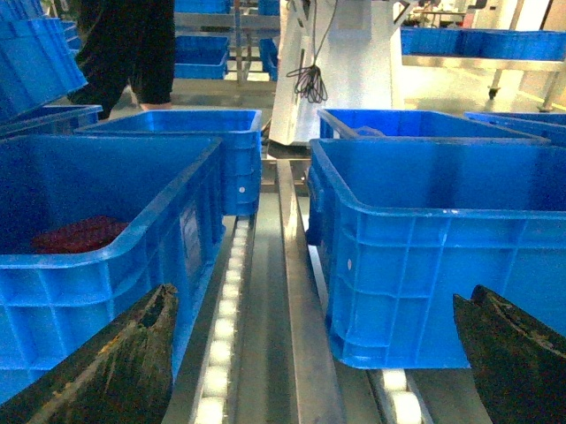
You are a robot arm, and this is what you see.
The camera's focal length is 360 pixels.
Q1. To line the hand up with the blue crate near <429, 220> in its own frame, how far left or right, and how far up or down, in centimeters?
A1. 10 cm to the right, 7 cm down

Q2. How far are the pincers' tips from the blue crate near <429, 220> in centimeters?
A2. 19 cm

